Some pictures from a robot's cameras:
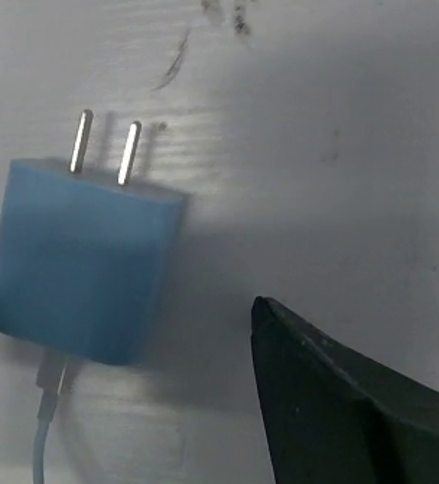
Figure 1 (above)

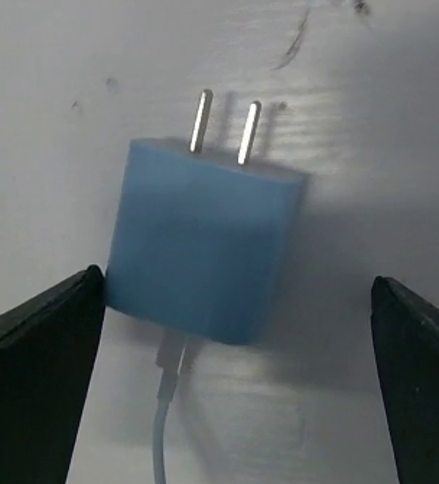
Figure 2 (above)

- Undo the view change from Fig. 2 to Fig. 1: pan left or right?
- left
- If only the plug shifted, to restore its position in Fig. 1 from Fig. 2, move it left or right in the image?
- left
